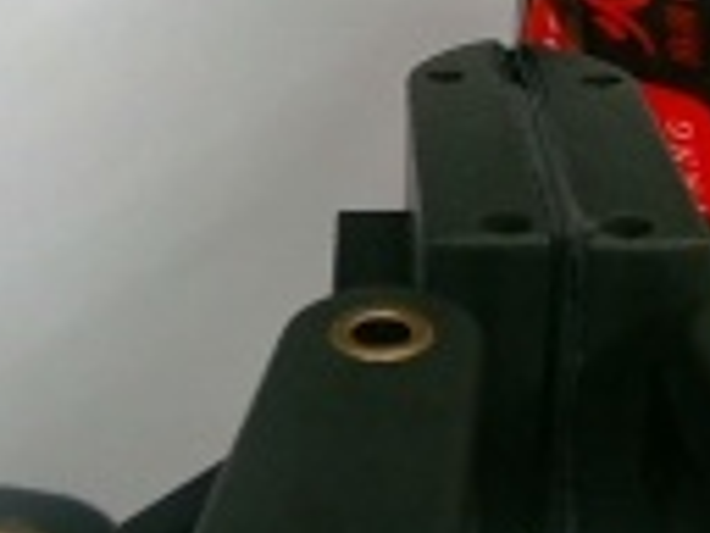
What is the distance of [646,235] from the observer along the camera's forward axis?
89 millimetres

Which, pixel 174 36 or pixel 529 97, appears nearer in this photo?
pixel 529 97

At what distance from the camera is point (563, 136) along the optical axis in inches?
4.05

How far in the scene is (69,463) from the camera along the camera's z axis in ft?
0.518

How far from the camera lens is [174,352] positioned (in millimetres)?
167

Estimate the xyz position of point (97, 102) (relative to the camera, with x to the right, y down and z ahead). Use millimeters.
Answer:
(-39, -25, 187)

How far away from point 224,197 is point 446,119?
76 mm

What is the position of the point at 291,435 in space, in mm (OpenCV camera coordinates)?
(-4, 10, 71)

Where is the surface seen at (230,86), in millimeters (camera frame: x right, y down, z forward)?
(-19, -29, 191)

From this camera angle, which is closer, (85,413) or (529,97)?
(529,97)

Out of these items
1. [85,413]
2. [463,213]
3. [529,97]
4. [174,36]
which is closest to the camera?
[463,213]

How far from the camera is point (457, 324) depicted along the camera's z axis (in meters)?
0.082

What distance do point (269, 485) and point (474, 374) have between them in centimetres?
1.6

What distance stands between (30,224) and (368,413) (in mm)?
113

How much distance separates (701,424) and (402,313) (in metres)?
0.021

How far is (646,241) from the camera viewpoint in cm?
8.6

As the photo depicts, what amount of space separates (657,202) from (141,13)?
0.409ft

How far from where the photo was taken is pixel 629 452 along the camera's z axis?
0.090 metres

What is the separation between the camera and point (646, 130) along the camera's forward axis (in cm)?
10.4

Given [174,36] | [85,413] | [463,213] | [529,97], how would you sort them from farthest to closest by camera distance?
[174,36]
[85,413]
[529,97]
[463,213]

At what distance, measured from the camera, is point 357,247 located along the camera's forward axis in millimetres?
101

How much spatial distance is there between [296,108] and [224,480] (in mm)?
128
